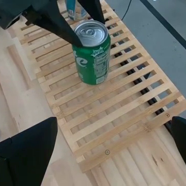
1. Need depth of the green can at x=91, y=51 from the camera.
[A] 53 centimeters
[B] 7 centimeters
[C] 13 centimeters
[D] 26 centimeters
[D]
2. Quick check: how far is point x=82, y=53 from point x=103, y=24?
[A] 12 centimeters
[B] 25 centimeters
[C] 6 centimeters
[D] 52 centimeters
[C]
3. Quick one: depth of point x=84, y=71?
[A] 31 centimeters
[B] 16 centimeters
[A]
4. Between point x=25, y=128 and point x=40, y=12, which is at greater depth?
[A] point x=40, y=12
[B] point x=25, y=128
[B]
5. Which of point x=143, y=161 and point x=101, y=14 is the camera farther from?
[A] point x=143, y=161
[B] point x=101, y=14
[A]
